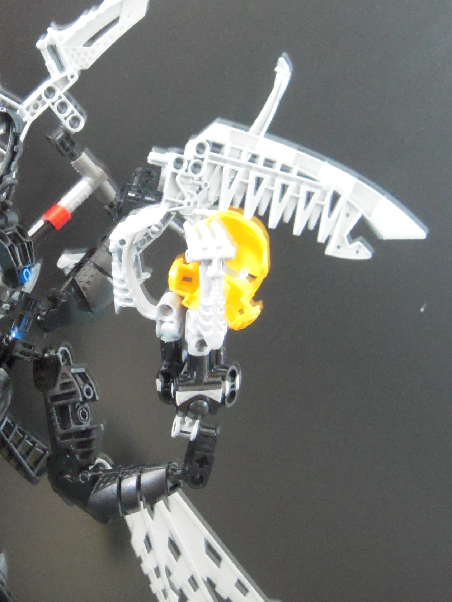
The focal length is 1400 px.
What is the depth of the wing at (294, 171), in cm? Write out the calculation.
Opposite edges: (282, 54), (427, 235)
Physical span ≈ 9.8 cm
Span in the image = √((427 - 282)² + (235 - 54)²) = 232 px
Distance = focal length × physical span / span in the image = 1400 × 9.8 / 232 = 59.1 cm
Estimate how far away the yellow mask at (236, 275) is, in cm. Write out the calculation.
Opposite edges: (231, 209), (232, 328)
Physical span ≈ 4.9 cm
Span in the image = √((232 - 231)² + (328 - 209)²) = 119 px
Distance = focal length × physical span / span in the image = 1400 × 4.9 / 119 = 57.6 cm
